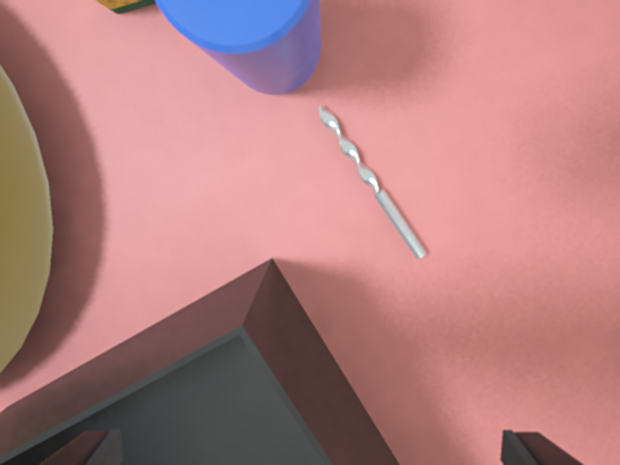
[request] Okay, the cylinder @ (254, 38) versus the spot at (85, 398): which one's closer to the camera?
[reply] cylinder @ (254, 38)
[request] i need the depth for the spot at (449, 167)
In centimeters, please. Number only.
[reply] 18.3
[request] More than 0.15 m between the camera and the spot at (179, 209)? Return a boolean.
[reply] True
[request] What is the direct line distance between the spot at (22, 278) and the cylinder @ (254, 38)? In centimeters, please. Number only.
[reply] 15.4
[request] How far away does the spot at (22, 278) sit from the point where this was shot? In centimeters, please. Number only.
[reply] 18.1
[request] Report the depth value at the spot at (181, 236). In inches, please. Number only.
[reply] 7.6
